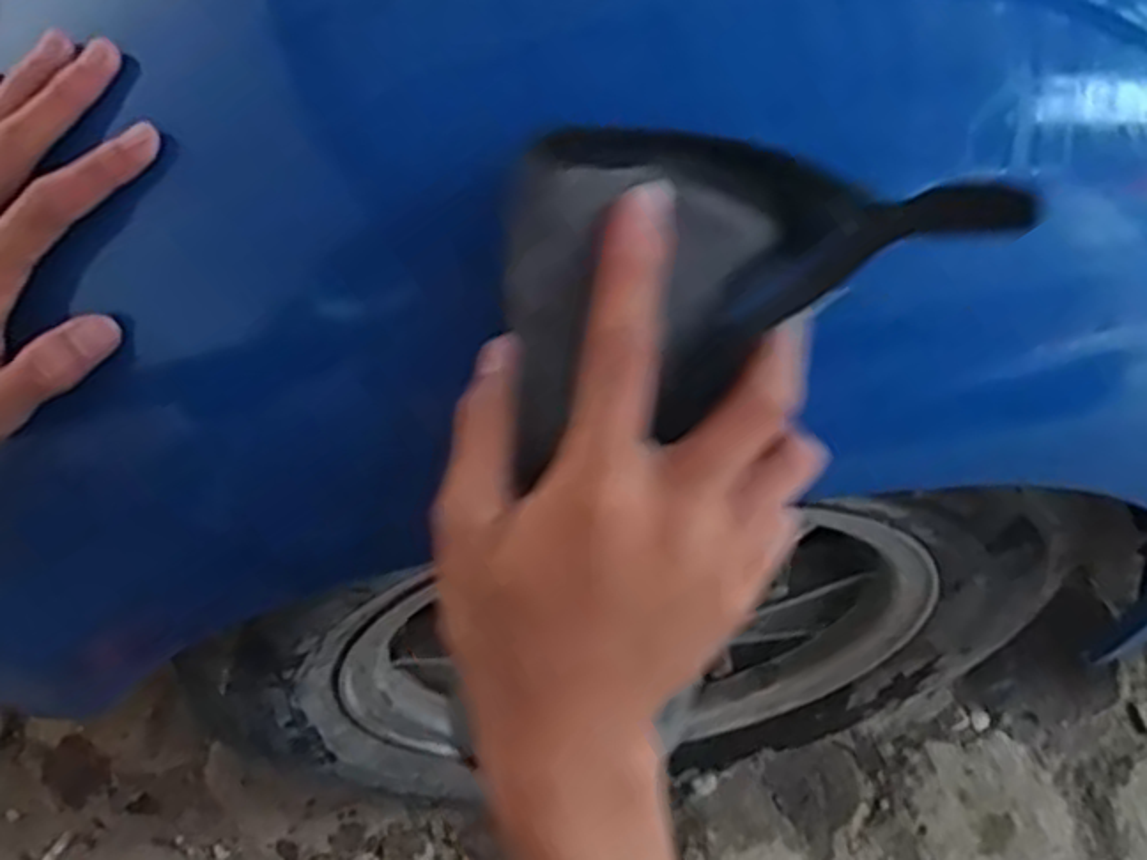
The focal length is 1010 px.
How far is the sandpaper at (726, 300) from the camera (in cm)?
28.7
